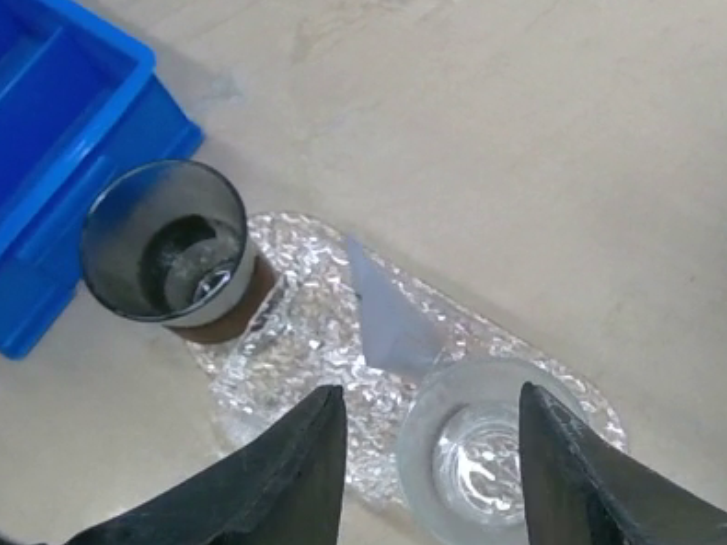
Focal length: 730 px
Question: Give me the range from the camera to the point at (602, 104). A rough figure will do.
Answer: 46 cm

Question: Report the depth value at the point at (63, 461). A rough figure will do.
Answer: 44 cm

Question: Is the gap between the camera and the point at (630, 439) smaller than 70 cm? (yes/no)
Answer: Yes

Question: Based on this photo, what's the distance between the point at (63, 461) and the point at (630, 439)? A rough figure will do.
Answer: 33 cm

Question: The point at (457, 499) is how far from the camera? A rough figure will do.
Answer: 32 cm

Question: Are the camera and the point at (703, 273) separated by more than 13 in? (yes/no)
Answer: Yes

